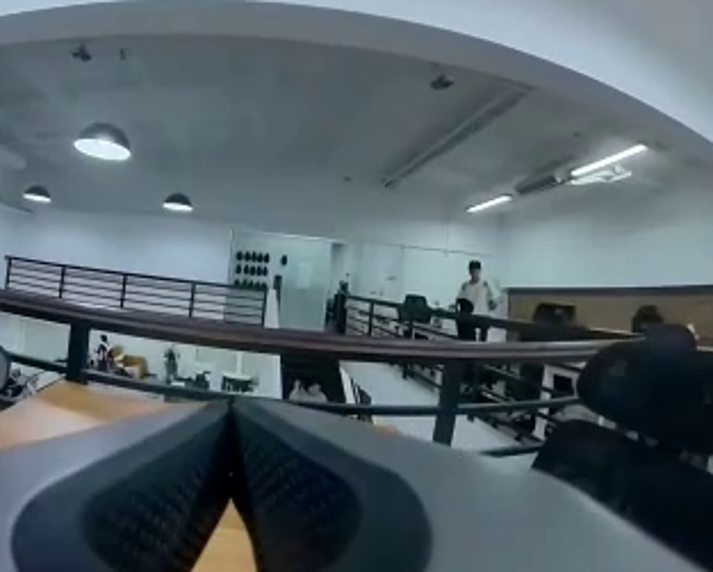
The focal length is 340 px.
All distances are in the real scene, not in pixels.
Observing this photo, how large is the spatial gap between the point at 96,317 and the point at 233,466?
106.8cm

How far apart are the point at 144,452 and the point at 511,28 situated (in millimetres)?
1840

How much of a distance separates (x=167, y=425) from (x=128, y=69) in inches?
154.19

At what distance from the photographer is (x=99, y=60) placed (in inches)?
88.23

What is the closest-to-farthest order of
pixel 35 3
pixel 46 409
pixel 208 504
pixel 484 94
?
pixel 208 504 → pixel 46 409 → pixel 35 3 → pixel 484 94

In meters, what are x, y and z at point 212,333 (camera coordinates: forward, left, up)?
(0.968, 0.415, -0.154)

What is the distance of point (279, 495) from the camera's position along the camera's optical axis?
0.287ft

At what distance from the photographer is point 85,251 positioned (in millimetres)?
4832

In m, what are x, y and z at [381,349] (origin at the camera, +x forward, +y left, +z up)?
(1.136, -0.081, -0.200)

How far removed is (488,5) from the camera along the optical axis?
128.2 centimetres

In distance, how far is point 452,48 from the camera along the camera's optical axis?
1308 millimetres

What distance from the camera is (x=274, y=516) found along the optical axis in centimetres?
9.0

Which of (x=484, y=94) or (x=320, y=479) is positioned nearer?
(x=320, y=479)

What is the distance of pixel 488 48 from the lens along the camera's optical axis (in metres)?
1.304

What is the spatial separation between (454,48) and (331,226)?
15.433 feet

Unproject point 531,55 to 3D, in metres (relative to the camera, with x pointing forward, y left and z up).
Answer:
(1.330, -0.831, 0.931)

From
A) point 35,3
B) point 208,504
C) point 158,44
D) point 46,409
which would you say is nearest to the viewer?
point 208,504

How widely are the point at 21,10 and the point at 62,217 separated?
5.584 metres

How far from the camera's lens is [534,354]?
1299mm

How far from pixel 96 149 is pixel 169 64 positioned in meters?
1.195

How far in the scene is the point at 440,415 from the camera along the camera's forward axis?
1.225m

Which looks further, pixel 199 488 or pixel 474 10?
pixel 474 10

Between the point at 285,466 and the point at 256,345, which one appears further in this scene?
the point at 256,345
